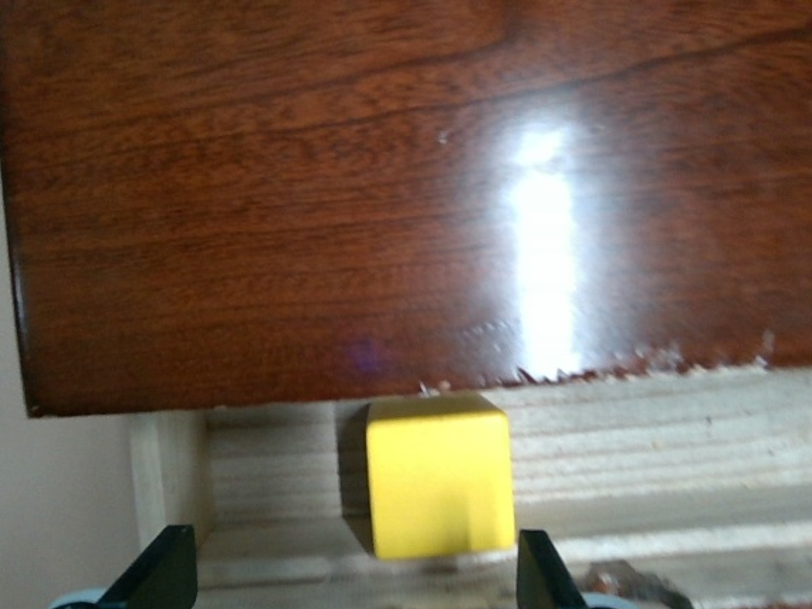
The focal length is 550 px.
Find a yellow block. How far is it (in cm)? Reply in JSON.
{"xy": [437, 450], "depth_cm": 19.2}
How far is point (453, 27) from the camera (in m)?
0.146
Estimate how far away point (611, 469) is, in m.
0.242
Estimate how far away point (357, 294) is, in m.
0.148
